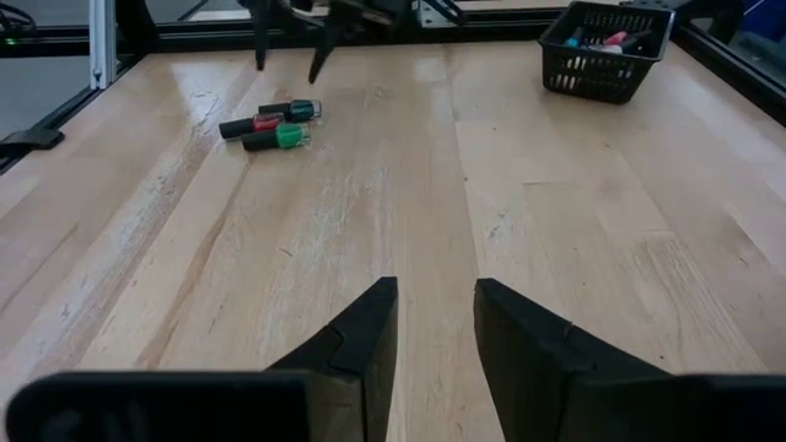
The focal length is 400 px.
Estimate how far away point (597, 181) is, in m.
0.320
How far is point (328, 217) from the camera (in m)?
0.302
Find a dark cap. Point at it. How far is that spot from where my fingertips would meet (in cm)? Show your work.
Where the fingertips would meet: pixel (435, 291), depth ≈ 10.9 cm
Dark cap: pixel (260, 140), depth ≈ 36.5 cm
Forward = object depth - fingertip depth = 36.5 - 10.9 = 25.6 cm
Right of the fingertips ≈ -13.5 cm
Down from the fingertips ≈ -9.5 cm
Total distance = sqrt(forward^2 + right^2 + down^2) = sqrt(25.6^2 + (-13.5)^2 + (-9.5)^2) = 30.5 cm
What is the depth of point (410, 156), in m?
0.355
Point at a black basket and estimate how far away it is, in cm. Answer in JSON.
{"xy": [598, 75], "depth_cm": 38.8}
